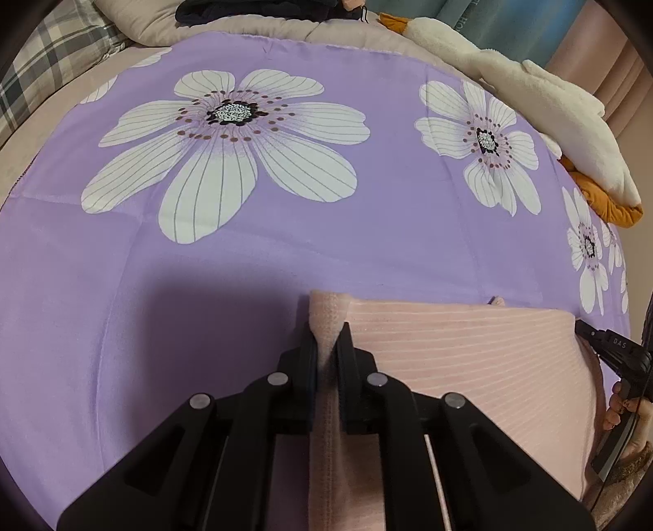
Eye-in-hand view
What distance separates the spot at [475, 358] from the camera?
Approximately 0.131 m
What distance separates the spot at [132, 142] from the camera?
Approximately 0.135 m
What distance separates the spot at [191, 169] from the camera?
Approximately 0.137 m
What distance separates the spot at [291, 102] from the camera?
Approximately 0.206 m
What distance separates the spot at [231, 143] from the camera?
Approximately 0.158 m
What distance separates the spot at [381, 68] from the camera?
Approximately 0.263 m
